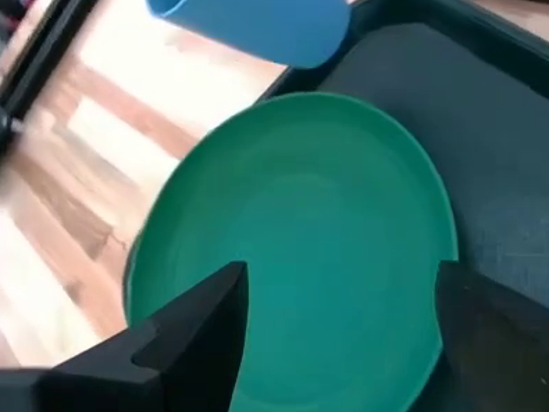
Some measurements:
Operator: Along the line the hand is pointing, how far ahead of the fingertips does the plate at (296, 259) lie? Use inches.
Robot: approximately 7.4 inches
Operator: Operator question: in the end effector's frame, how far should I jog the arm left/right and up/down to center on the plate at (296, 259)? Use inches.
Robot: left by 0.5 inches, down by 3.7 inches
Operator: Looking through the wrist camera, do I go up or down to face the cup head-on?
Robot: up
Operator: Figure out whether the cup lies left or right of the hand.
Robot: left
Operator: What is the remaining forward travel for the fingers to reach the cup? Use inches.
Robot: approximately 6.1 inches
